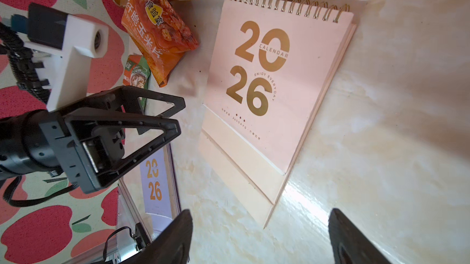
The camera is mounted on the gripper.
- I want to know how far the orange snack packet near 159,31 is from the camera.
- 261 millimeters
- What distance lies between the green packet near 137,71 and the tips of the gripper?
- 448 millimeters
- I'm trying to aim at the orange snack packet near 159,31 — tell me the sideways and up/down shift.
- left by 146 millimeters / up by 74 millimeters
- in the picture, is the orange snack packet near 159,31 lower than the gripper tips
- no
